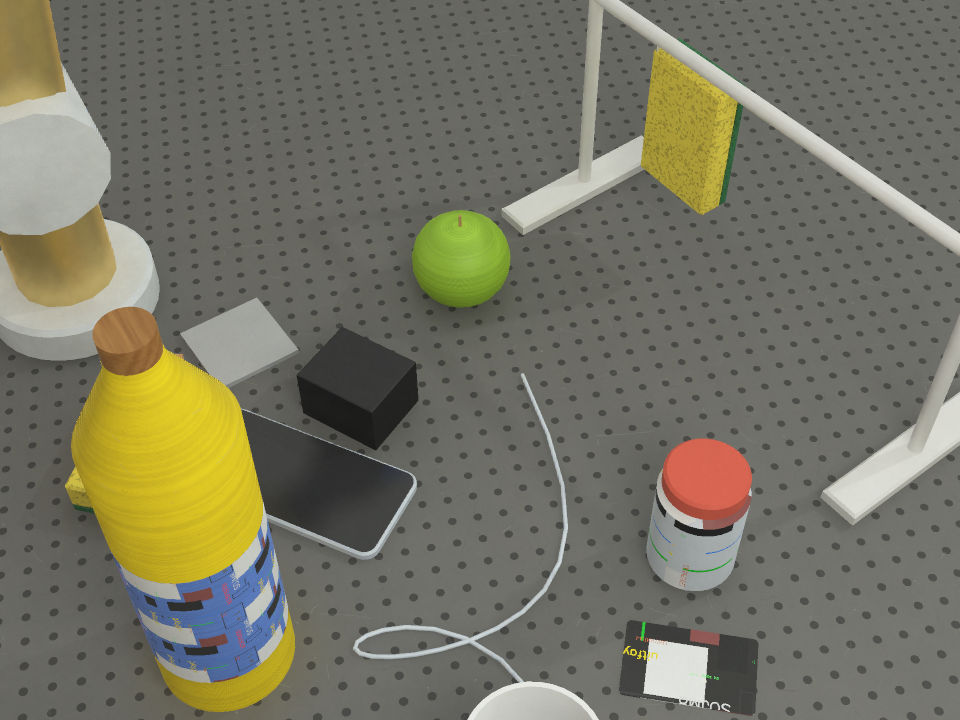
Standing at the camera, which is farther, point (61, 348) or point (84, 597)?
point (61, 348)

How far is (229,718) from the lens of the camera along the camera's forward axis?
0.81 m

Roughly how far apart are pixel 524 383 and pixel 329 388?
0.15m

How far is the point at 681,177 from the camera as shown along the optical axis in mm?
1004

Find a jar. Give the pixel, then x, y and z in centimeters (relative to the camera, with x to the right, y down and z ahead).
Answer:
(699, 514), at (13.6, 9.6, 80.0)

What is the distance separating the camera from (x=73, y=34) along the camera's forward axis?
4.240 feet

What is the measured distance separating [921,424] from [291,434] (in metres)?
0.45

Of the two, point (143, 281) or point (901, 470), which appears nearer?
point (901, 470)

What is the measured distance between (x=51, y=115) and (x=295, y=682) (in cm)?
40.6

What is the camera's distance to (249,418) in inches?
37.78

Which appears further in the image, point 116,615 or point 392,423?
point 392,423

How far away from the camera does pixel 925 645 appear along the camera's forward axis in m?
0.84

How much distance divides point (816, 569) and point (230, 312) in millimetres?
491

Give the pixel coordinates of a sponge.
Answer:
(689,132)

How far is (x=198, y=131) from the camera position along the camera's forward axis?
1191 millimetres

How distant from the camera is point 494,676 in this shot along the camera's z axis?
0.83 meters

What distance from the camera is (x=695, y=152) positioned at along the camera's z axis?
974 millimetres

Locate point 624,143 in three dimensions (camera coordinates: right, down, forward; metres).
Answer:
(0.131, -0.197, 1.175)

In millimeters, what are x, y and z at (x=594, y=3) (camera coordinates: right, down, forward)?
(87, -272, 986)
